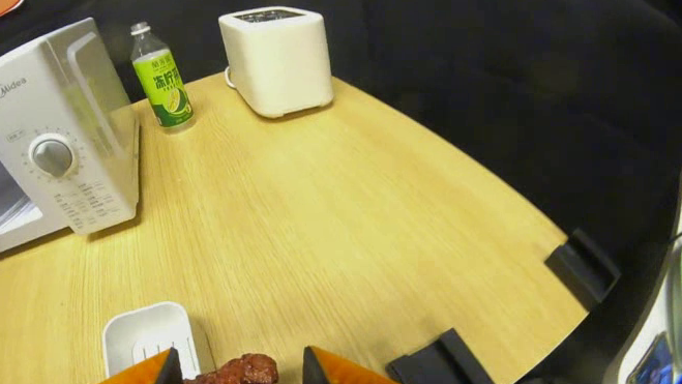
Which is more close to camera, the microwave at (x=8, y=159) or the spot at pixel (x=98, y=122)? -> The microwave at (x=8, y=159)
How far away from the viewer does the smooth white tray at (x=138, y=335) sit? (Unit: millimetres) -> About 182 millimetres
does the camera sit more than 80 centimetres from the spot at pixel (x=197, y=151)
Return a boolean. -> False
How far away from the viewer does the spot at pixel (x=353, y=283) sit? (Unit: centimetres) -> About 24.2 centimetres
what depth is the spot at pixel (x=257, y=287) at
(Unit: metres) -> About 0.239 metres
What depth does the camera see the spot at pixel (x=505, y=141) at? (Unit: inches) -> About 27.3 inches
